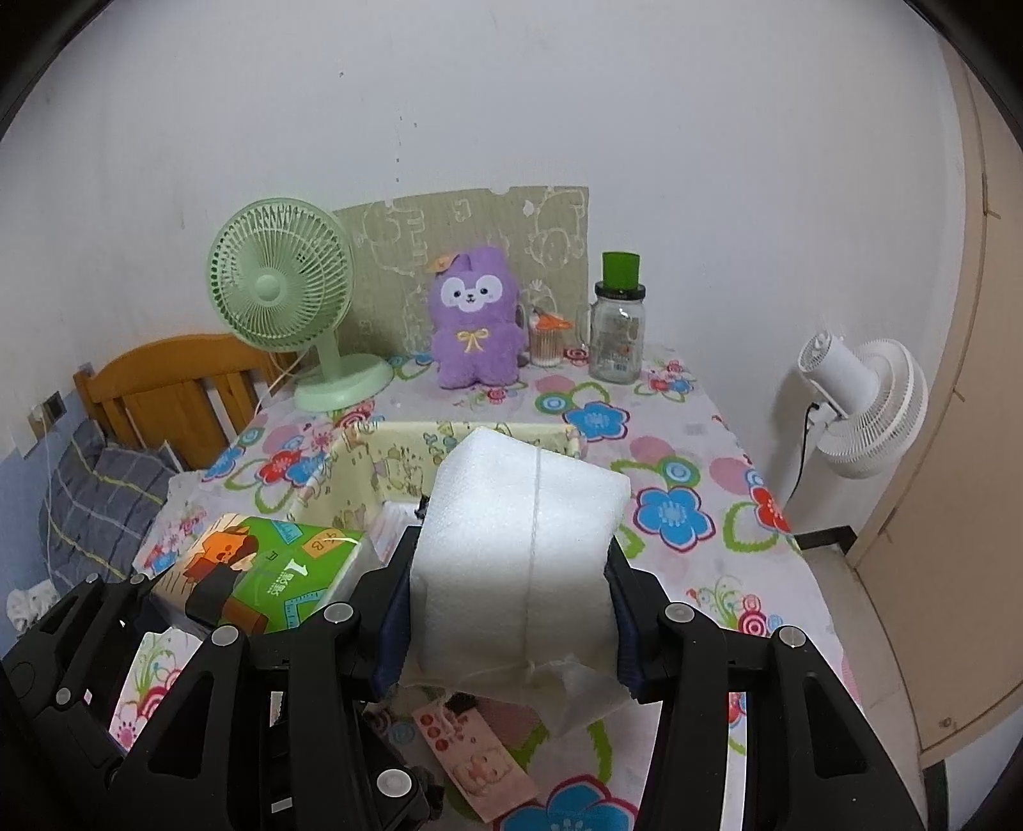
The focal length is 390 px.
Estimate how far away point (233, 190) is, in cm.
48.5
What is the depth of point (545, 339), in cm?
58.0
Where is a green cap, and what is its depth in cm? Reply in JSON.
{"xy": [619, 264], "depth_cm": 46.4}
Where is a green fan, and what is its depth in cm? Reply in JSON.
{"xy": [282, 278], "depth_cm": 38.7}
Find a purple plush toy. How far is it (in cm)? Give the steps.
Pixel: (477, 339)
Opposite edges: (433, 321), (515, 314)
Span in the image = √((515 - 433)² + (321 - 314)²) = 82 px
Actual span ≈ 12.0 cm
Depth = focal length × actual span / span in the image = 390 × 12.0 / 82 = 57.1 cm
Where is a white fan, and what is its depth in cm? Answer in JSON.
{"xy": [847, 425], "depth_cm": 51.3}
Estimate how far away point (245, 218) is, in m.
0.342
